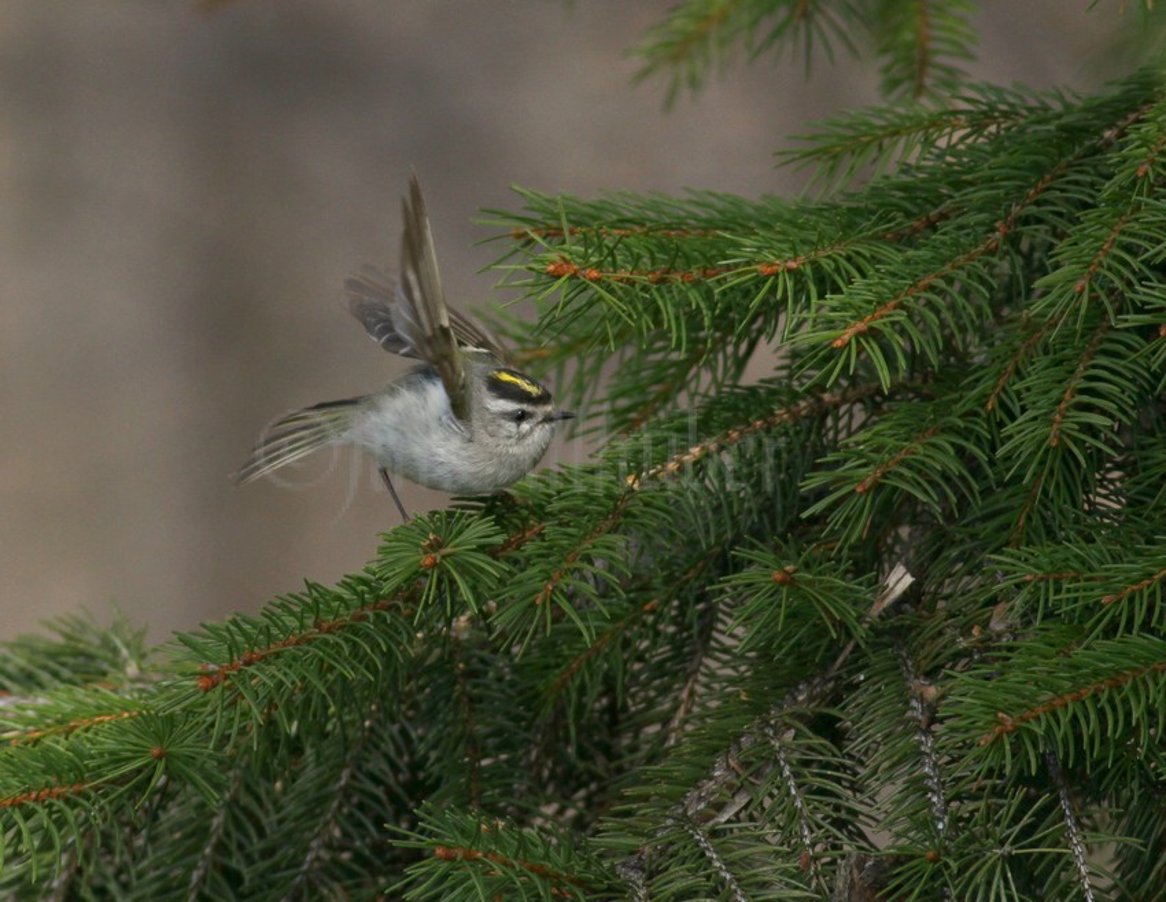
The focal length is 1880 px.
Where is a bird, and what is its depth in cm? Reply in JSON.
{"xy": [434, 398], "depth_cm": 49.9}
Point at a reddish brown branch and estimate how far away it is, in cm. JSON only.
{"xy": [752, 429], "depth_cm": 43.9}
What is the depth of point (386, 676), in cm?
42.0
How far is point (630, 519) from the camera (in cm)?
42.4
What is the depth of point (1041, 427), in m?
0.386
